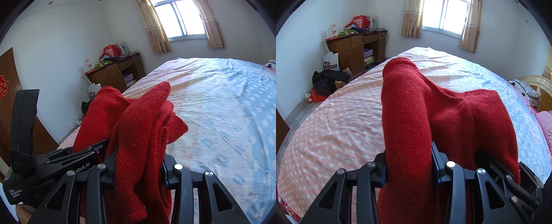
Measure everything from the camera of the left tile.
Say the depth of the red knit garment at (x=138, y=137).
around 89 millimetres

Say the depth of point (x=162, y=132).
around 104 millimetres

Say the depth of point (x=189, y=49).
around 1595 millimetres

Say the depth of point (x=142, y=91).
around 491 millimetres

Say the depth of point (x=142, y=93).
around 460 millimetres

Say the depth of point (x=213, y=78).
around 432 millimetres

